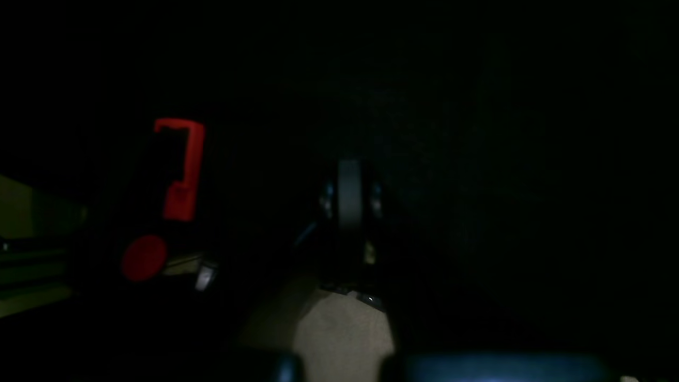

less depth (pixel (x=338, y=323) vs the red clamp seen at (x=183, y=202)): pixel (x=338, y=323)
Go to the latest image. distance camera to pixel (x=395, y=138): 13.1 cm
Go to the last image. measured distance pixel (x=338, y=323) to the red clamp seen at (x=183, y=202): 10.4 cm
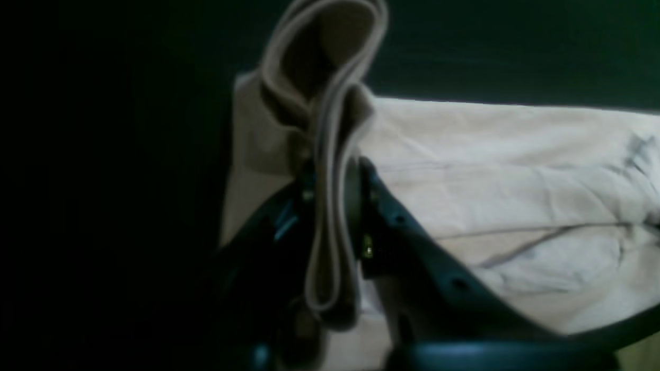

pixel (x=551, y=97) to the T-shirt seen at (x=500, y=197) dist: 10.8 cm
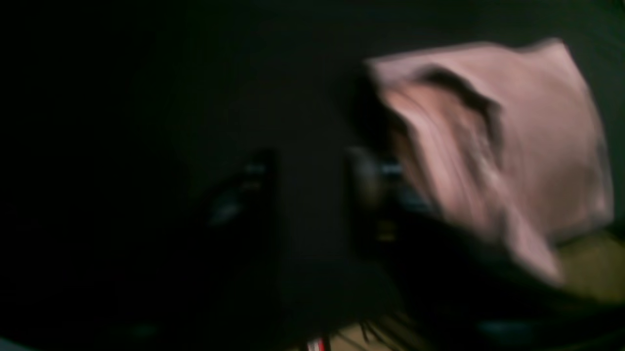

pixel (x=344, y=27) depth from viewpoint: 19.3 cm
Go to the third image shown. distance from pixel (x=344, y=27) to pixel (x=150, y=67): 13.2 cm
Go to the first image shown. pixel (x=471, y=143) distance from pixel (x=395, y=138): 3.2 cm
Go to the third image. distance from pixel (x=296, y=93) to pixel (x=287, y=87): 0.9 cm
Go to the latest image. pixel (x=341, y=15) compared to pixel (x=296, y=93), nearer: pixel (x=296, y=93)
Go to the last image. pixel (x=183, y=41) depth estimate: 15.8 cm
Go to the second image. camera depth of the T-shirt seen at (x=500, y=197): 20.9 cm
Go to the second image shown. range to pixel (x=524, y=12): 24.7 cm
